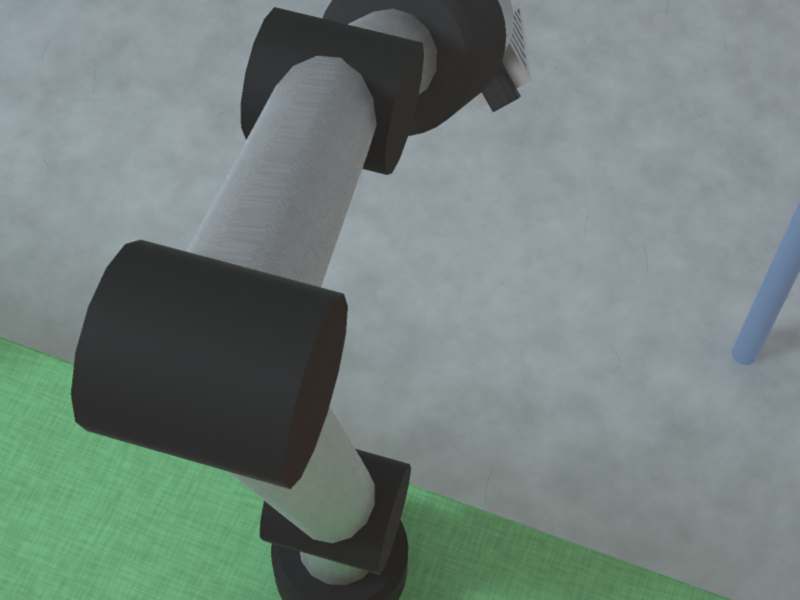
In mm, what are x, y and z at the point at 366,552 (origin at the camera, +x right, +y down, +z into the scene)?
(-15, 112, 643)

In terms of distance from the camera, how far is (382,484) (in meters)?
0.644

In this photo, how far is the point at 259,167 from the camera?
0.440m

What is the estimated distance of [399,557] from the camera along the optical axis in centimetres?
71.5

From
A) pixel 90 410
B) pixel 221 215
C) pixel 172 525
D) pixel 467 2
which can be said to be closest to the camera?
pixel 90 410

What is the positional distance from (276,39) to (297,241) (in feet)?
0.480

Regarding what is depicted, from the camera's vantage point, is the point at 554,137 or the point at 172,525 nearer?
the point at 172,525

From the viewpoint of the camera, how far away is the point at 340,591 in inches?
27.79

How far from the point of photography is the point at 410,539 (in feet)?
2.481

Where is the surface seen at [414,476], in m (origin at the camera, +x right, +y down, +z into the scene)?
(0.015, 0.182, 1.496)

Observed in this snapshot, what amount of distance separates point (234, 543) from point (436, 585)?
0.107 metres

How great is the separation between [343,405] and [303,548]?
881mm

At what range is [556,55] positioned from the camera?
5.820 ft

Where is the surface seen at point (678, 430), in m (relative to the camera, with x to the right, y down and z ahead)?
(0.294, 0.138, 1.526)

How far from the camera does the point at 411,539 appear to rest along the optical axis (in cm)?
75.6

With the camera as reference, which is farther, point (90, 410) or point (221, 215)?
point (221, 215)

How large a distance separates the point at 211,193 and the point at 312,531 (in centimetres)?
110.1

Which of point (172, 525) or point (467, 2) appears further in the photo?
point (172, 525)

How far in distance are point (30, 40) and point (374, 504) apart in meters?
1.285

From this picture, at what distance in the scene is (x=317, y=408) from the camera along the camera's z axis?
15.01 inches

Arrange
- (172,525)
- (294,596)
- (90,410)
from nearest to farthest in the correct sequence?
1. (90,410)
2. (294,596)
3. (172,525)

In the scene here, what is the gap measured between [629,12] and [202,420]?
5.060 ft

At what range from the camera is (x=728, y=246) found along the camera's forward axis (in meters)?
1.640
